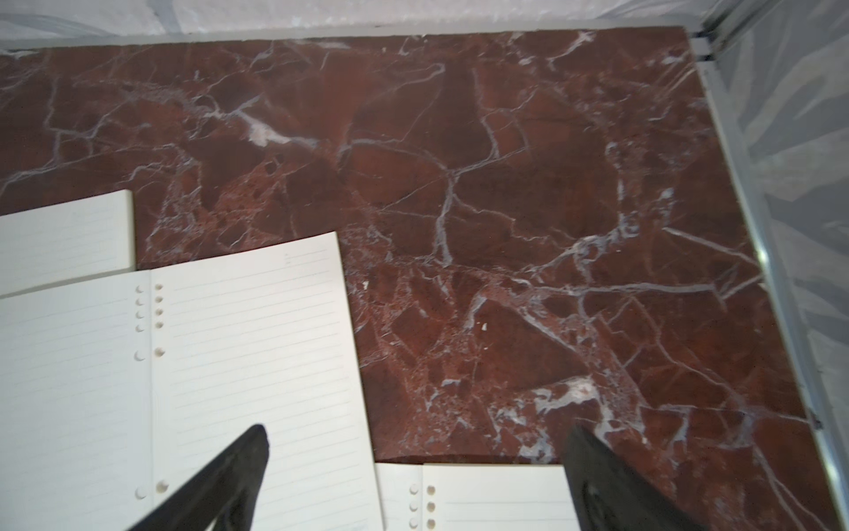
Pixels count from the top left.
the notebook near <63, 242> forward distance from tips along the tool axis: 0.165 m
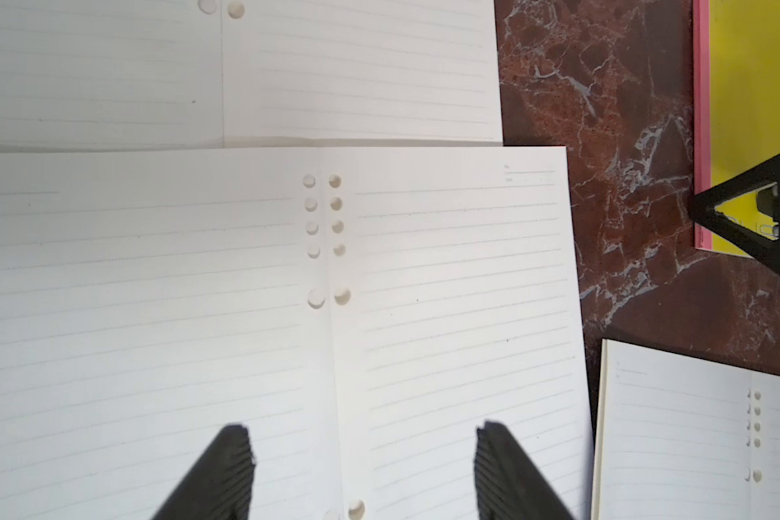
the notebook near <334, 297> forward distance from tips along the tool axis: 0.100 m
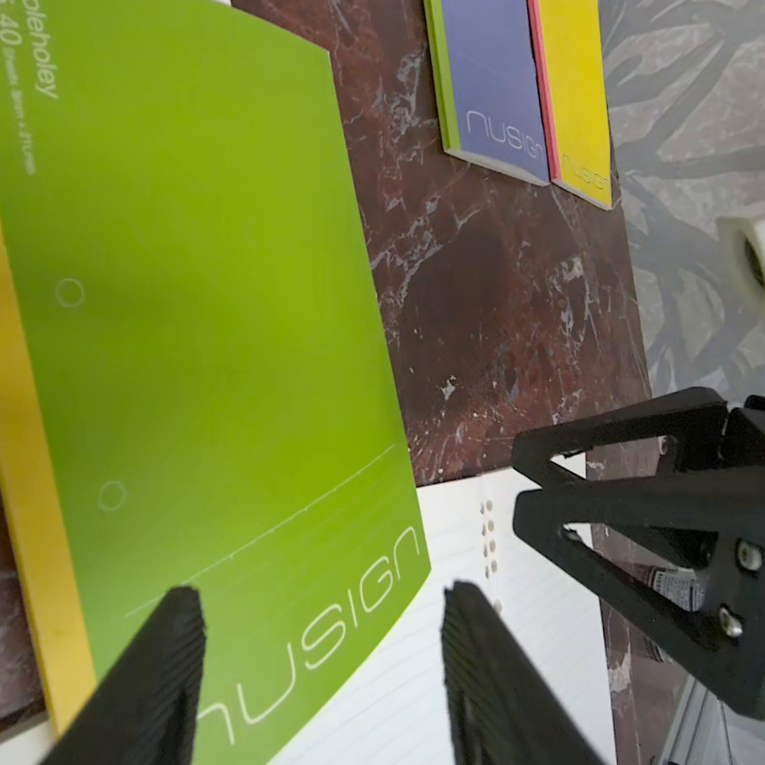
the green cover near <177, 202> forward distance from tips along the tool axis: 0.091 m
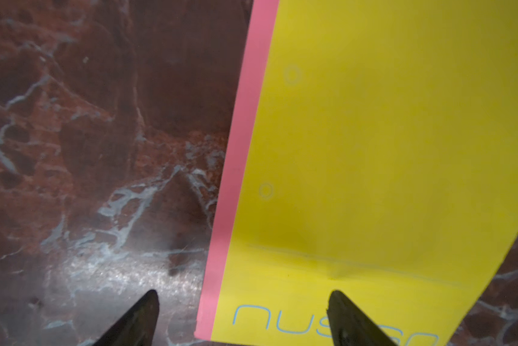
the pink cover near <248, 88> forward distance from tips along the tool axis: 0.034 m
